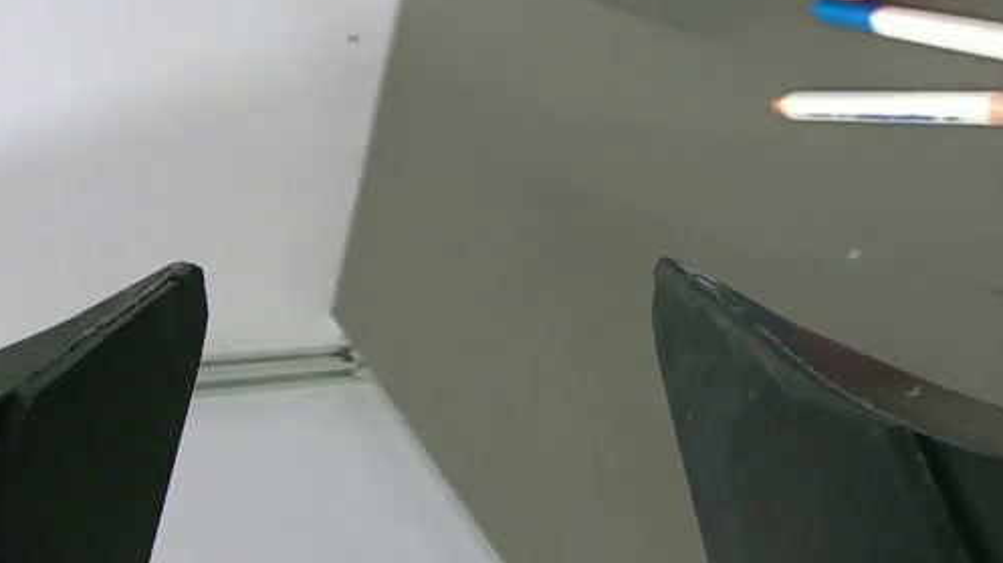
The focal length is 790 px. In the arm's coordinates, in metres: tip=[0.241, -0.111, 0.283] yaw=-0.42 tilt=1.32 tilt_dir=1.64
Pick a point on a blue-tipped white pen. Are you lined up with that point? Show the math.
Blue-tipped white pen: pixel (981, 37)
Going straight down, the gripper lands: right of the image
Offset right in the image: about -0.020 m
Offset up in the image: about 0.095 m
Image right, in the arm's axes = (cos(yaw), sin(yaw)) = (cos(-0.42), sin(-0.42)) = (0.913, -0.408)
Image up, in the arm's axes = (-sin(yaw), cos(yaw)) = (0.408, 0.913)
Move = offset right * image right + offset up * image up = -0.020 * (0.913, -0.408) + 0.095 * (0.408, 0.913) = (0.020, 0.095) m
Goal = tip + move = (0.241, -0.111) + (0.020, 0.095) = (0.261, -0.016) m
Length of the move = sqrt(0.020^2 + 0.095^2) = 0.097 m
Lined up (within 0.02 m)? 0.097 >= 0.02, so no
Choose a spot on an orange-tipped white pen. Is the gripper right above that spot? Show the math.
Orange-tipped white pen: pixel (989, 107)
Going straight down, the gripper lands: right of the image
Offset right in the image: about -0.020 m
Offset up in the image: about 0.068 m
Image right, in the arm's axes = (cos(yaw), sin(yaw)) = (cos(-0.42), sin(-0.42)) = (0.913, -0.408)
Image up, in the arm's axes = (-sin(yaw), cos(yaw)) = (0.408, 0.913)
Move = offset right * image right + offset up * image up = -0.020 * (0.913, -0.408) + 0.068 * (0.408, 0.913) = (0.009, 0.070) m
Goal = tip + move = (0.241, -0.111) + (0.009, 0.070) = (0.250, -0.041) m
Length of the move = sqrt(0.009^2 + 0.070^2) = 0.071 m
Lined up (within 0.02 m)? 0.071 >= 0.02, so no
